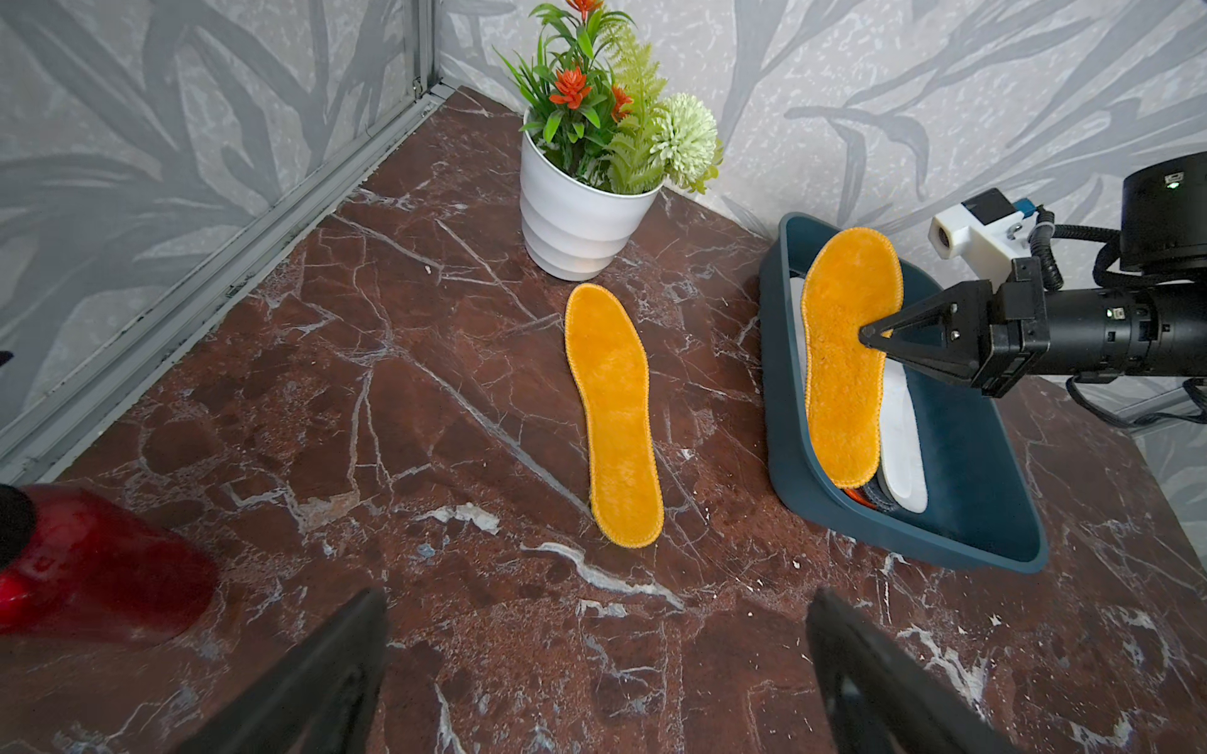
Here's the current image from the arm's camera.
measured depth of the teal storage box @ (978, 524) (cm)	40.4
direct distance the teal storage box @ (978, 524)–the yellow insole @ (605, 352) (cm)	38.9
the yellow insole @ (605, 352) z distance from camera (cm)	39.3
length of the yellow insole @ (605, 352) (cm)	23.6
